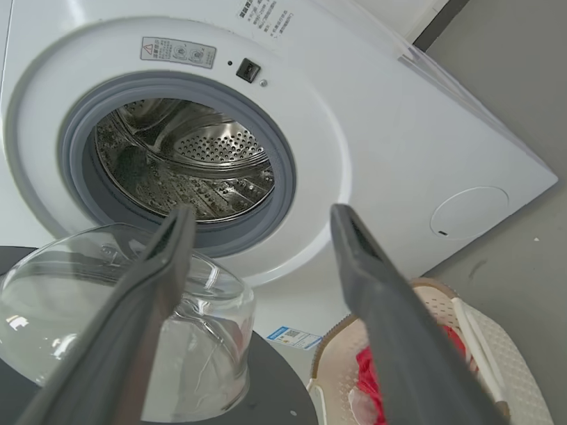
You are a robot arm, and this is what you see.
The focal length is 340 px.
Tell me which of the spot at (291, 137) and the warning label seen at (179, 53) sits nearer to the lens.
warning label seen at (179, 53)
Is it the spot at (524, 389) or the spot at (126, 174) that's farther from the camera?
spot at (126, 174)
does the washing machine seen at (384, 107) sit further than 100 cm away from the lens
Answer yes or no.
no
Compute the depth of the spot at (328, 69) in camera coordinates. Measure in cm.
37.4
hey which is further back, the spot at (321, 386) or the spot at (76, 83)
spot at (321, 386)
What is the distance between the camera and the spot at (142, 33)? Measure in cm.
35.3
